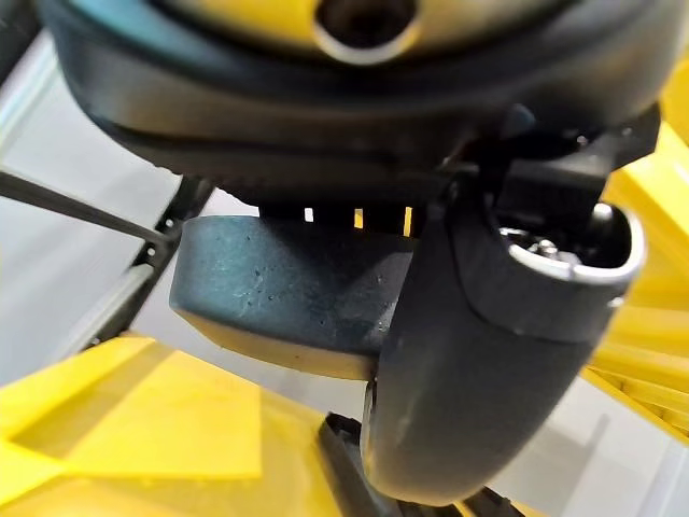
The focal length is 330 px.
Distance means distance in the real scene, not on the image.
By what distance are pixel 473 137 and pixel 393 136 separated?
0.50 inches

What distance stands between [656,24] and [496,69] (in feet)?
0.07

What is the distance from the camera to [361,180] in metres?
0.06

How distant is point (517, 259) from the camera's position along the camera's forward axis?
2.05 inches

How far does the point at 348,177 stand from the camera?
6.1cm

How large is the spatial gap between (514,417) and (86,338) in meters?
0.53

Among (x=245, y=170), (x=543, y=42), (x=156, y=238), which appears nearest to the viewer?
(x=543, y=42)

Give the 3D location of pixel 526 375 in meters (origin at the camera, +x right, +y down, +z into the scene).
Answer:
(0.032, 0.019, 0.061)

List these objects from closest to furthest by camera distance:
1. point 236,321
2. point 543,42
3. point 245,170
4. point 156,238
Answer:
point 543,42
point 245,170
point 236,321
point 156,238

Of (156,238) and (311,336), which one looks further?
(156,238)

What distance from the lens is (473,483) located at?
81mm

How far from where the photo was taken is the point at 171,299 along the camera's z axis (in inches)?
3.98

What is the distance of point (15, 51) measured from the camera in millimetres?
137

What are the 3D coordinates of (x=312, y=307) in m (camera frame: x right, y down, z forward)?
(-0.012, 0.009, 0.084)

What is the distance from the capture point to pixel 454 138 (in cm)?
5.1

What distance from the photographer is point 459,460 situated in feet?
0.25

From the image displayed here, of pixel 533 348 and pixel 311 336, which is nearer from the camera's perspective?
pixel 533 348

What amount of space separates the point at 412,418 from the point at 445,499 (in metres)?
0.04

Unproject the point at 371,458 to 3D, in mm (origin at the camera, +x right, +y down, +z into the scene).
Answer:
(4, 50, 88)

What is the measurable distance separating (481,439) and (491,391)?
16 millimetres

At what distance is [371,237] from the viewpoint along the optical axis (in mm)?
85

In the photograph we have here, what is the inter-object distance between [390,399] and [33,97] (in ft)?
0.82

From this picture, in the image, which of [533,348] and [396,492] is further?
[396,492]
